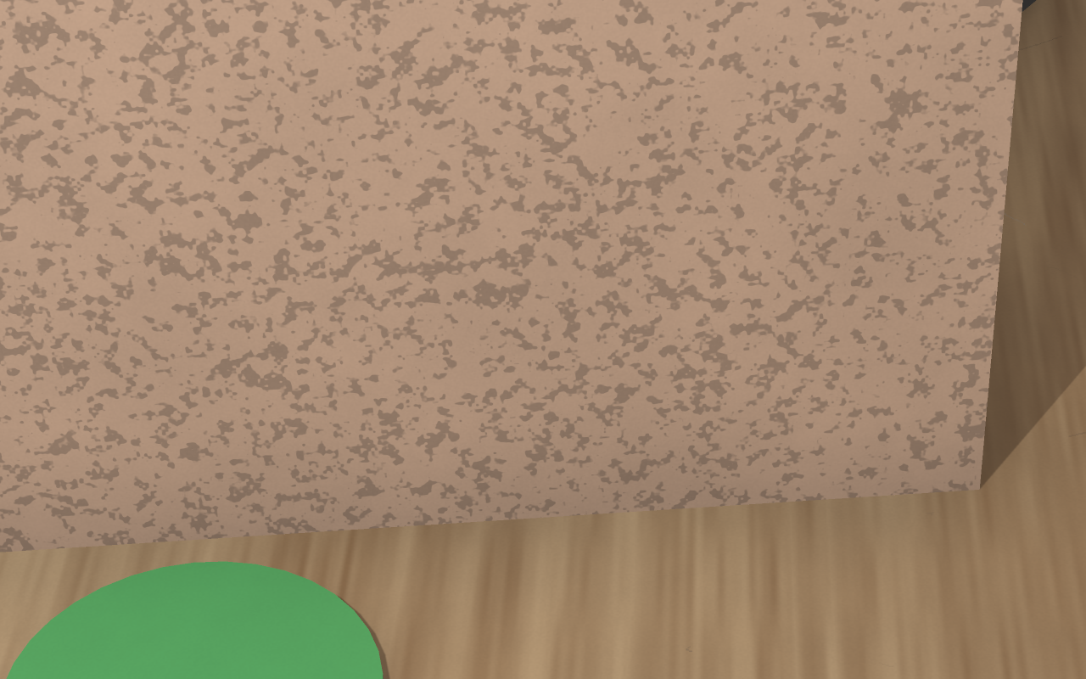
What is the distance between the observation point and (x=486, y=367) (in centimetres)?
63.0

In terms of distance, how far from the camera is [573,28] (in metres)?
0.572

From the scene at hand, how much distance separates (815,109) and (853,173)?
0.021 metres

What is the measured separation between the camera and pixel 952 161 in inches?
23.60

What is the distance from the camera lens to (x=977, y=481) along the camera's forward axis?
661 mm

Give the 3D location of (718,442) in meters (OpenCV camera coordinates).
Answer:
(0.045, 0.026, 0.648)

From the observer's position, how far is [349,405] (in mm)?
635

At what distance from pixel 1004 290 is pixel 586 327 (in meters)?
0.164

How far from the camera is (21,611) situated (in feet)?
2.100

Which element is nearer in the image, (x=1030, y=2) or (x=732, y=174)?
(x=732, y=174)

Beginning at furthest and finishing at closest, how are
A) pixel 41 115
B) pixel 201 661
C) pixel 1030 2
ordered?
1. pixel 1030 2
2. pixel 201 661
3. pixel 41 115

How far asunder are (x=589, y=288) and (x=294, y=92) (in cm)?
9.0

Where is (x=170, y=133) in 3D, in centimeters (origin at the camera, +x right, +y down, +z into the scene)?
(-8.6, -4.7, 58.3)

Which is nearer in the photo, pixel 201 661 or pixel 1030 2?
pixel 201 661

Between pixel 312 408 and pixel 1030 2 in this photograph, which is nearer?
pixel 312 408

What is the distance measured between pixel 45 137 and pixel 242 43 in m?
0.052

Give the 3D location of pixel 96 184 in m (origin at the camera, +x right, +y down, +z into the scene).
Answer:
(-0.104, -0.036, 0.591)

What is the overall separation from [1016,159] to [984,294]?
0.563ft

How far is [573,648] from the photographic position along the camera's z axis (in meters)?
0.622

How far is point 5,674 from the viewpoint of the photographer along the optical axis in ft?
2.042

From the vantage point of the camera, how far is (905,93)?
58.7 cm

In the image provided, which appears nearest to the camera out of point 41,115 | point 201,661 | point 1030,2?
point 41,115

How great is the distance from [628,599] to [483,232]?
0.336 ft
